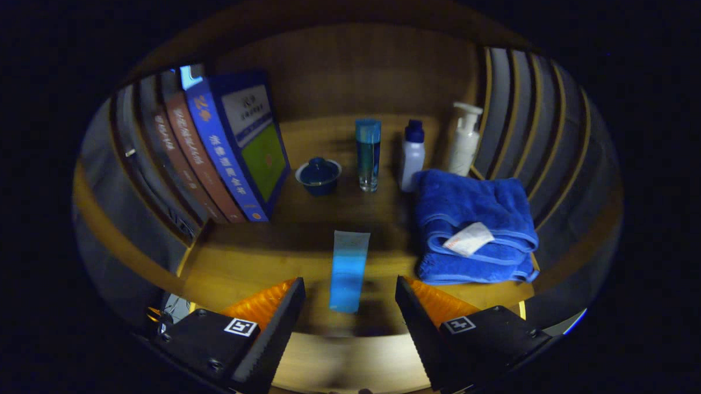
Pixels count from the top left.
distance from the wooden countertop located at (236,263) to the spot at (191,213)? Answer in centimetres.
13.6 cm
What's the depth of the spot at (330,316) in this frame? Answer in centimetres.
16.1 cm
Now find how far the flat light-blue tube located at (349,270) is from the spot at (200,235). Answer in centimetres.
26.3 cm
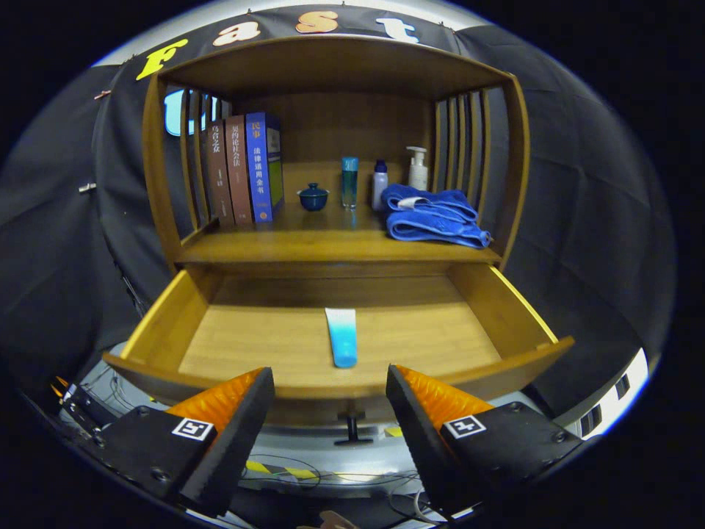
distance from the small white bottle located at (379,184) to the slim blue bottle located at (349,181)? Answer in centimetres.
6.8 cm
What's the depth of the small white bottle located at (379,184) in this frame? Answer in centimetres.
52.0 cm
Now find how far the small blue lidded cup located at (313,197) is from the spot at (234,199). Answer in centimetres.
16.9 cm
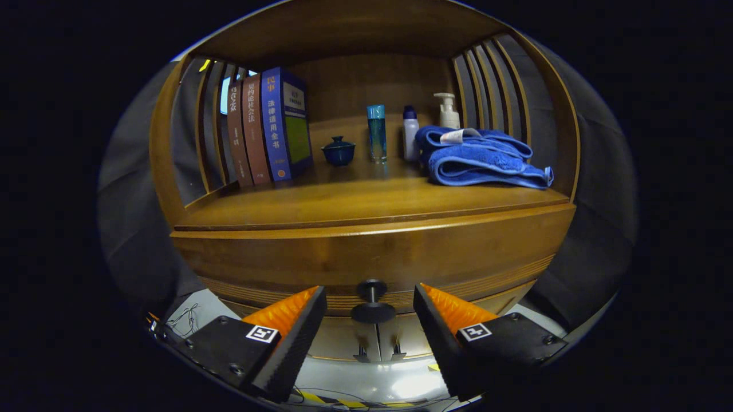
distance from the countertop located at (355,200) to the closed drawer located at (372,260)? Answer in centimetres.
6.8 cm
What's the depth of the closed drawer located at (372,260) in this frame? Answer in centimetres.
13.6 cm
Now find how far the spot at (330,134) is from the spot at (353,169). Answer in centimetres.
19.1 cm
